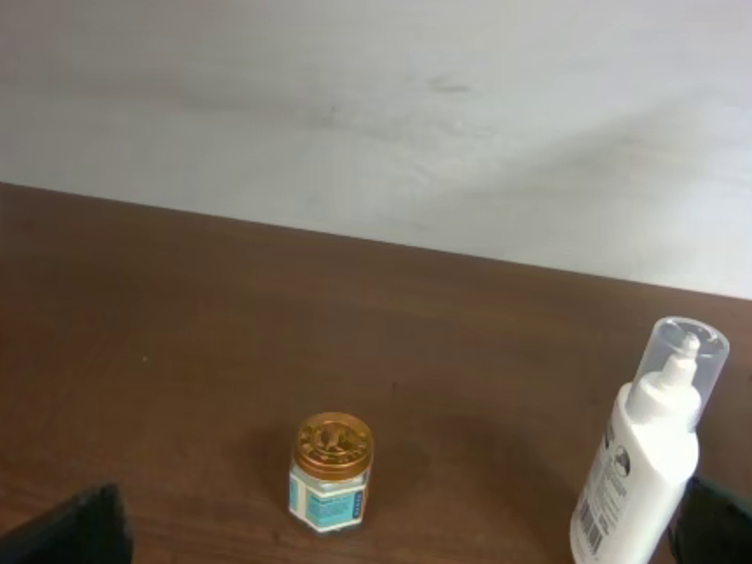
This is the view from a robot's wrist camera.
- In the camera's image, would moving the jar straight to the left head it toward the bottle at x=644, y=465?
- no
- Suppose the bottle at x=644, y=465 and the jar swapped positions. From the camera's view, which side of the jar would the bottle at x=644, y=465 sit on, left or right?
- left
